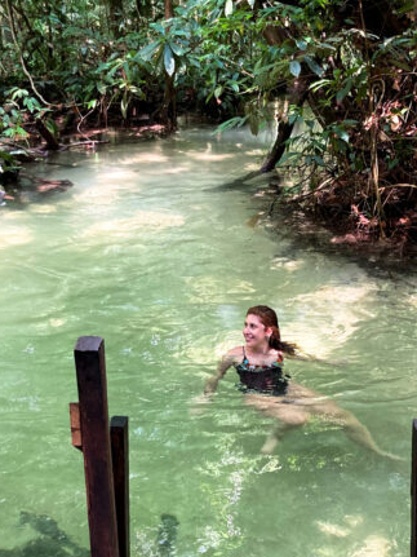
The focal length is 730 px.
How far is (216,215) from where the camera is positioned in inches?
379

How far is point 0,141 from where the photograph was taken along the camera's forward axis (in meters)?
11.7

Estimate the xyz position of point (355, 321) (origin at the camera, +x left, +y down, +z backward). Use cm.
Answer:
(-131, 38, -643)

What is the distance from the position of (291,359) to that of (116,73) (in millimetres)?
10499

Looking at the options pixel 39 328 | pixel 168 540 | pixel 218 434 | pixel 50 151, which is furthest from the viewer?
pixel 50 151

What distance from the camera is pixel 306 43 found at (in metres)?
7.20

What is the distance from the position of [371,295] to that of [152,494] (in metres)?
3.39

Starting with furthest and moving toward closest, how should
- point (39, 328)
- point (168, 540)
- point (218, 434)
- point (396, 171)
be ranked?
point (396, 171), point (39, 328), point (218, 434), point (168, 540)

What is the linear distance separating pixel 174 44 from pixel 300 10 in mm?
1264

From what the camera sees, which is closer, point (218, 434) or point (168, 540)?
point (168, 540)

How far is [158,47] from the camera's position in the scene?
7051mm

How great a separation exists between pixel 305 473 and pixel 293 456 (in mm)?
202

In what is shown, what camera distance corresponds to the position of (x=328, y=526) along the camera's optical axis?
395 centimetres

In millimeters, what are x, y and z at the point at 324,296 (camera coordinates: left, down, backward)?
(-1120, 175, -6952)

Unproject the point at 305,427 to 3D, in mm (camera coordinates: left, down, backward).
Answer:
(-665, 1016, -4951)

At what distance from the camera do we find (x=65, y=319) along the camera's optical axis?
6.67 m

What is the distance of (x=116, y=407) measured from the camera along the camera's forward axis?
17.3ft

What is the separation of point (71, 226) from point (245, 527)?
604cm

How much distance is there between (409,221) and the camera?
816cm

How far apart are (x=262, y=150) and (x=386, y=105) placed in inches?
233

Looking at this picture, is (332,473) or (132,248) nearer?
(332,473)

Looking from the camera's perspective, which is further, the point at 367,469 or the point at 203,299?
the point at 203,299

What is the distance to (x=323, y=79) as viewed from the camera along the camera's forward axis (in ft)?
24.9
